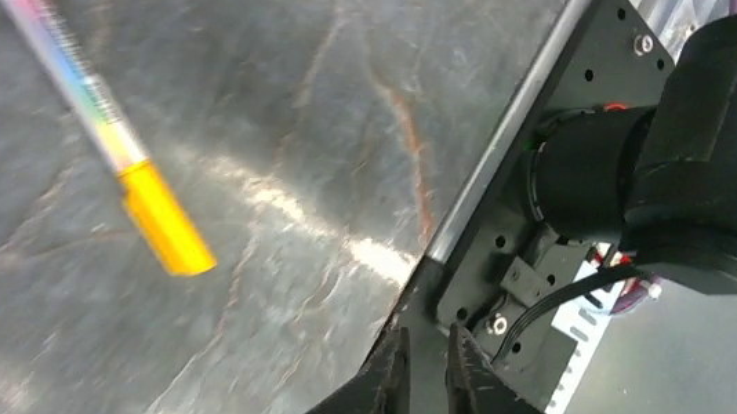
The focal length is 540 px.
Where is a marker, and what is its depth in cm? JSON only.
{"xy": [155, 210], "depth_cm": 19.1}
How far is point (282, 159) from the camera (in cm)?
21.8
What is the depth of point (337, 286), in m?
0.238
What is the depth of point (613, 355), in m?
0.331
